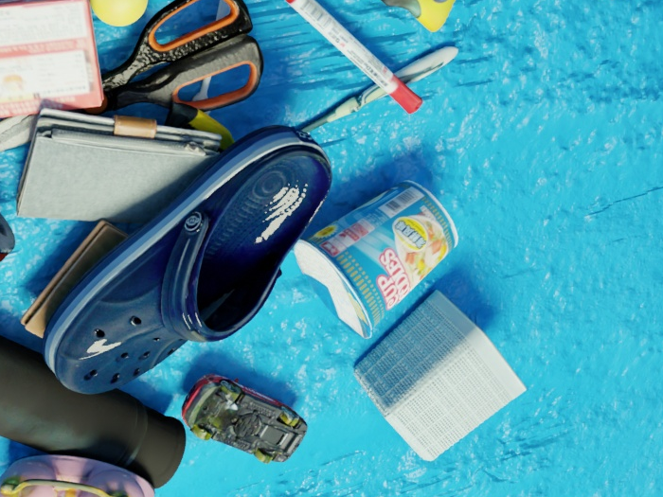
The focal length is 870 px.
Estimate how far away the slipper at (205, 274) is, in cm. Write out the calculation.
Edges: (61, 384), (323, 152)
Actual size across the line of sight ≈ 24.8 cm
Apparent size = √((323 − 61)² + (384 − 152)²) = 350 px
Depth = focal length × actual size / apparent size = 870 × 24.8 / 350 = 61.6 cm
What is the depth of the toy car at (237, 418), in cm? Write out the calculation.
Edges: (187, 394), (298, 445)
Actual size across the line of sight ≈ 10.5 cm
Apparent size = √((298 − 187)² + (445 − 394)²) = 122 px
Depth = focal length × actual size / apparent size = 870 × 10.5 / 122 = 74.9 cm
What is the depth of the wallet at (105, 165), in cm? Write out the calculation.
Edges: (32, 127), (218, 153)
Actual size across the line of sight ≈ 13.5 cm
Apparent size = √((218 − 32)² + (153 − 127)²) = 188 px
Depth = focal length × actual size / apparent size = 870 × 13.5 / 188 = 62.5 cm
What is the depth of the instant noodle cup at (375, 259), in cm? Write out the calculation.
Edges: (329, 294), (441, 204)
Actual size across the line of sight ≈ 11.8 cm
Apparent size = √((441 − 329)² + (294 − 204)²) = 144 px
Depth = focal length × actual size / apparent size = 870 × 11.8 / 144 = 71.3 cm
